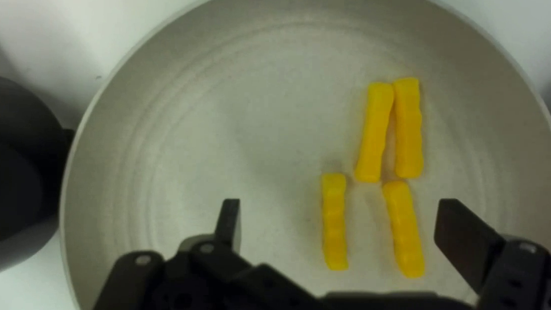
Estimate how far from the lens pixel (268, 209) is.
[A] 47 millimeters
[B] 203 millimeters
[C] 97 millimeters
B
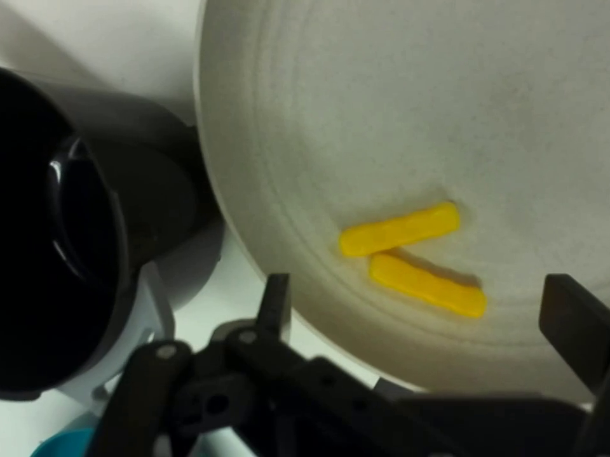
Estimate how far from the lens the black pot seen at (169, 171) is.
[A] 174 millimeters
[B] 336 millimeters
A
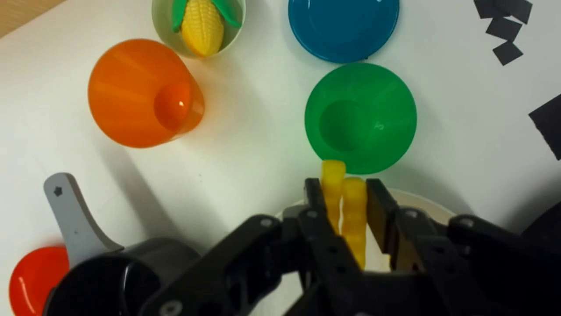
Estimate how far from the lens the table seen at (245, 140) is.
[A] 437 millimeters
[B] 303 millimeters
B
